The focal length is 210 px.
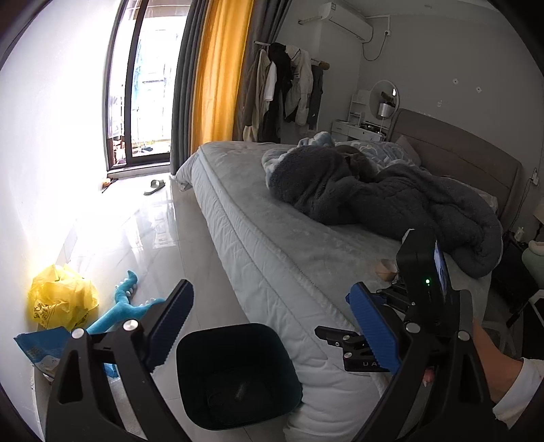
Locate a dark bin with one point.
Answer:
(237, 374)

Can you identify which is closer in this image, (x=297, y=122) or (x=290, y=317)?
(x=290, y=317)

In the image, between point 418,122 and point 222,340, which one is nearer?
point 222,340

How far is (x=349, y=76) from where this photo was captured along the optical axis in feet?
6.871

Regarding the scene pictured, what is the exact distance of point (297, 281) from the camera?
1.169 ft

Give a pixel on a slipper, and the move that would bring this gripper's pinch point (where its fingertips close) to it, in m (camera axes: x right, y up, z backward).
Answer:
(154, 186), offset (-0.969, 0.363, -1.407)

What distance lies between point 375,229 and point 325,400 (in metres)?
0.425

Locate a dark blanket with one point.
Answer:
[391,193]

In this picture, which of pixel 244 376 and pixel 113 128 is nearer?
pixel 244 376

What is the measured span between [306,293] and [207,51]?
198.6 cm

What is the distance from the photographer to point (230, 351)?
437mm

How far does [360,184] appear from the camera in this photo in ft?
1.521

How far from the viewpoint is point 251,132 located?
5.777 ft

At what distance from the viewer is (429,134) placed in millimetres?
1480

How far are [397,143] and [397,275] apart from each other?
1714mm

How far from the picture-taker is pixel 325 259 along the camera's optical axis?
38.1cm

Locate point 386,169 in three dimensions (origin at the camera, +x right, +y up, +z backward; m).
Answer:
(0.458, 0.223, -0.716)

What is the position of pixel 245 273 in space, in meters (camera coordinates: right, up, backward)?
(-0.058, -0.115, -0.490)

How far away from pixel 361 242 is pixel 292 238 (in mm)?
169

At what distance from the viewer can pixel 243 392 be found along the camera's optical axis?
46.1cm

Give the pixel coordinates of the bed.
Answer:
(272, 244)
